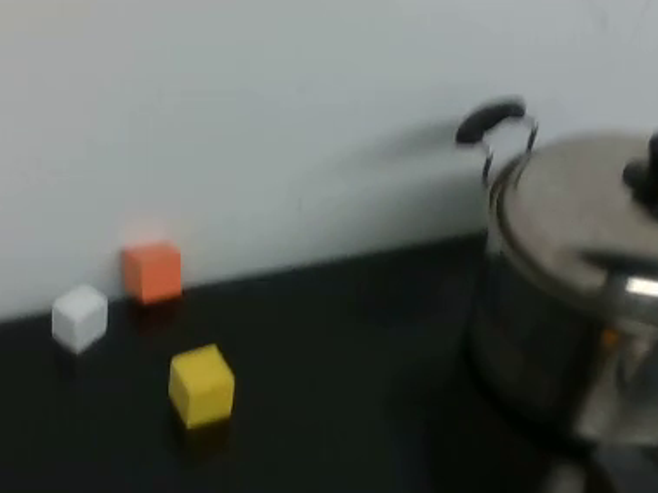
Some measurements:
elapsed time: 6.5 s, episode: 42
please estimate depth for the pot at (x=611, y=363)
Reply in plain English. Answer: Maybe 73.0 centimeters.
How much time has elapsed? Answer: 6.5 s
Give the depth of point (x=231, y=490) relative to the camera. Reply in plain English. Answer: Estimated at 70.6 centimeters.
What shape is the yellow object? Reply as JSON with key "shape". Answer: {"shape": "cube"}
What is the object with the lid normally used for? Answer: It is normally used for cooking food, such as soups or stews.
Give me the direct distance from the pot at (x=611, y=363) to point (x=356, y=370). Reply in plain English. Answer: Approximately 19.2 centimeters.
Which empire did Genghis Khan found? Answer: The Mongol Empire
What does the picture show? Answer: Three small colored cubes and a lidded metal pot sit on a dark surface in front of a pale wall.
